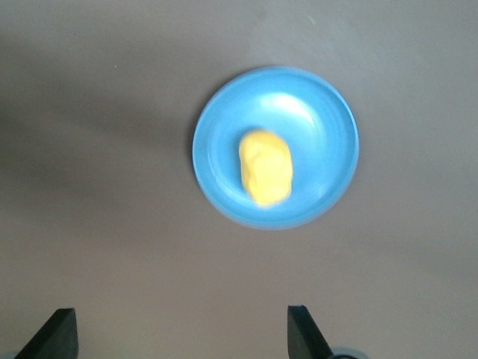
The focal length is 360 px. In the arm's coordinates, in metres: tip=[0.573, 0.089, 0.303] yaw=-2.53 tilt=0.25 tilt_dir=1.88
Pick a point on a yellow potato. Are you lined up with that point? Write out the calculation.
Yellow potato: at (264, 153)
Where the gripper would land: (213, 147)
Error right in the picture ≈ 0.059 m
Error up in the picture ≈ 0.002 m
Picture right, in the arm's axes = (cos(yaw), sin(yaw)) = (cos(-2.53), sin(-2.53)) = (-0.819, -0.574)
Picture up, in the arm's axes = (-sin(yaw), cos(yaw)) = (0.574, -0.819)
Move = error right × picture right + error up × picture up = 0.059 × (-0.819, -0.574) + 0.002 × (0.574, -0.819) = (-0.047, -0.036) m
New position = tip + move = (0.573, 0.089) + (-0.047, -0.036) = (0.526, 0.053) m
Length of the move = √((-0.047)² + (-0.036)²) = 0.059 m
Lined up (within 0.02 m)? 0.059 ≥ 0.02, so no
